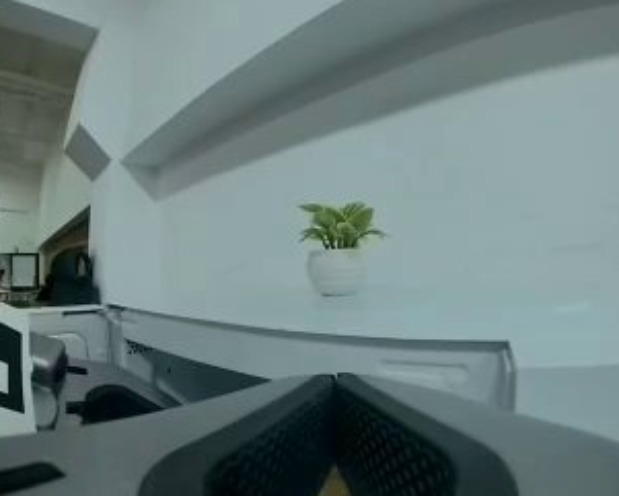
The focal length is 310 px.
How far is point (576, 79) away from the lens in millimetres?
337

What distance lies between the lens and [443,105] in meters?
0.486

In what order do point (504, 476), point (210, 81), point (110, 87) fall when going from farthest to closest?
point (110, 87) → point (210, 81) → point (504, 476)

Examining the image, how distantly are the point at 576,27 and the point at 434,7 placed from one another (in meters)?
0.247

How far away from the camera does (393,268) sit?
0.557 metres

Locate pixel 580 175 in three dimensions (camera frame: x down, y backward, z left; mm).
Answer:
(-99, -349, -396)

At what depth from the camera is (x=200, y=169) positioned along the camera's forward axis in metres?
1.010

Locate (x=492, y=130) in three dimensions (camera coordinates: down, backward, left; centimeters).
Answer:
(-18.9, -43.3, -29.8)

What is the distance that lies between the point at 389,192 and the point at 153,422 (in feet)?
1.793

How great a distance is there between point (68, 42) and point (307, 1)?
154.9cm

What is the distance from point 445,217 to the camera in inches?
19.40

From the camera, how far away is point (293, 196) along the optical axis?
72.3 centimetres

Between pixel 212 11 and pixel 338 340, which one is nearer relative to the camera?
pixel 338 340

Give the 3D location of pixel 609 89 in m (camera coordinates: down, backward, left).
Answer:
(-0.230, -0.306, -0.446)

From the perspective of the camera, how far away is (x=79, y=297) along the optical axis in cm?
113.1

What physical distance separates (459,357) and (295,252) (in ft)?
1.984

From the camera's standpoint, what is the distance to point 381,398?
88 mm

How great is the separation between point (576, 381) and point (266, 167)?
783mm

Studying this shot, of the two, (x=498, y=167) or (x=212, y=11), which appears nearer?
(x=498, y=167)

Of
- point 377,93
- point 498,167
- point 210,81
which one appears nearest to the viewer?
point 498,167

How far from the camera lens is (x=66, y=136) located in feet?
4.138

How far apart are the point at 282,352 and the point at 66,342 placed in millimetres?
227
